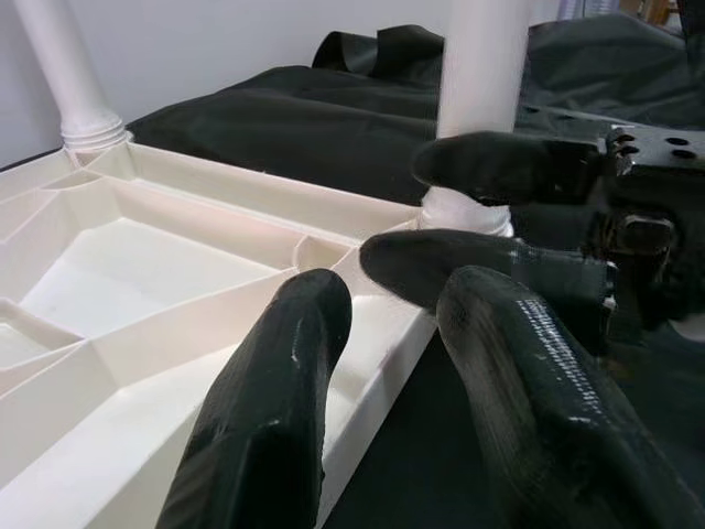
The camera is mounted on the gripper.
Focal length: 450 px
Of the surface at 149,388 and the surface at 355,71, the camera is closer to the surface at 149,388.
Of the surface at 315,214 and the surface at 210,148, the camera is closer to the surface at 315,214.
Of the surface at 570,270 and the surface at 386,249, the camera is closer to the surface at 570,270.
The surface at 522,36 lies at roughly 19 centimetres from the camera.
